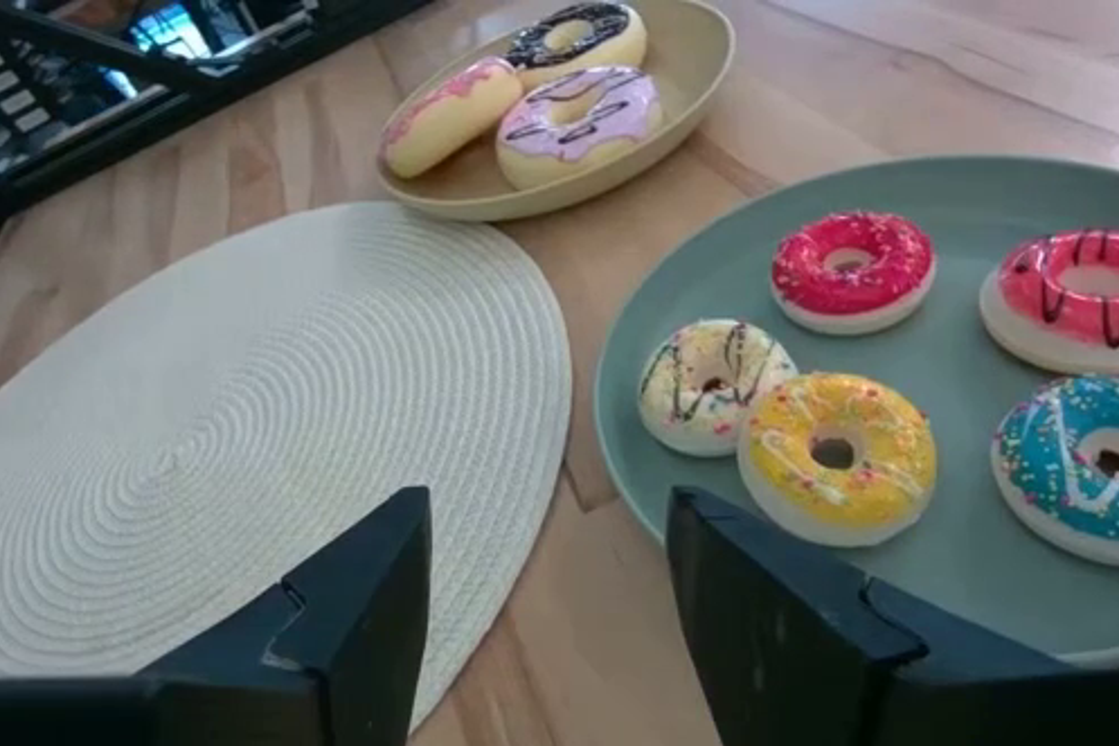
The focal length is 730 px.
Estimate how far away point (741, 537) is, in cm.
8.6
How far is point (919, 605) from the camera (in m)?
0.069
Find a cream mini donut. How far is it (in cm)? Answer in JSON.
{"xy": [455, 113], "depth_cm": 35.4}
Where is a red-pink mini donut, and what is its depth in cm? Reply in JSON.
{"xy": [854, 269], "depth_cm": 23.4}
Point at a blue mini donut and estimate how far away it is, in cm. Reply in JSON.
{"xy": [1106, 449], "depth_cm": 17.0}
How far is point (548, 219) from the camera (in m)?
0.344
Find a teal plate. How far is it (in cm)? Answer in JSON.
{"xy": [1095, 611], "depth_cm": 15.9}
